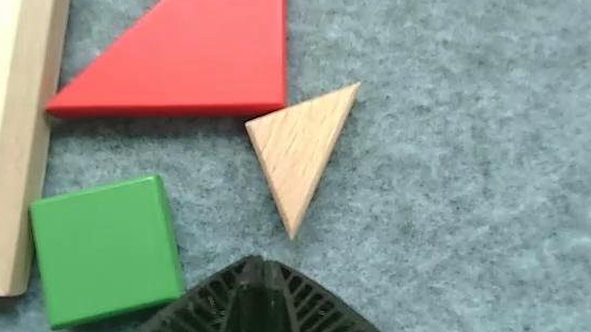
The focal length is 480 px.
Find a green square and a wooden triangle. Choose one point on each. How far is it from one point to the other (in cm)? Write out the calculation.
Green square: at (104, 247), depth ~ 12.8 cm
Wooden triangle: at (301, 146), depth ~ 13.1 cm
Gap across the image ~ 5.9 cm
Depth gap = 13.1 - 12.8 = 0.3 cm
Total distance = sqrt(gap across the image**2 + depth gap**2) = sqrt(5.9**2 + 0.3**2) = 5.9 cm
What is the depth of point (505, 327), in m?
0.134
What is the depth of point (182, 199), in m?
0.139
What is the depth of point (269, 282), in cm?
11.2
